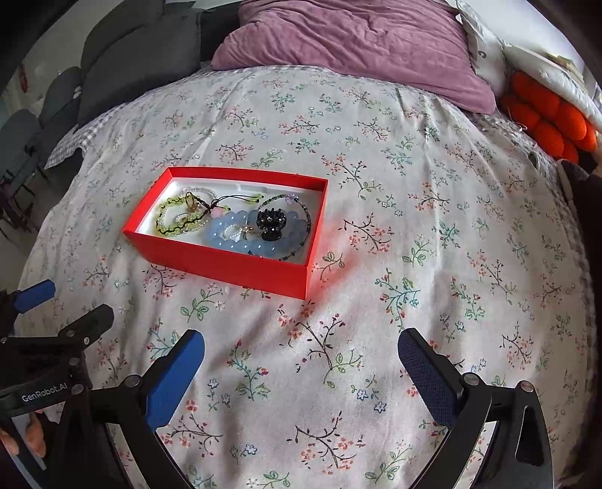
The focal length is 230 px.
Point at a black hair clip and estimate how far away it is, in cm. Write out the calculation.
Pixel: (271, 223)
Endpoints: (271, 208), (271, 241)
Span in the image = 241 − 208 = 33 px
Actual span ≈ 2.6 cm
Depth = focal length × actual span / span in the image = 230 × 2.6 / 33 = 18.1 cm
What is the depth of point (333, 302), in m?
0.19
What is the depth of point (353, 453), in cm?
12.8
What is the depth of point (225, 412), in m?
0.15
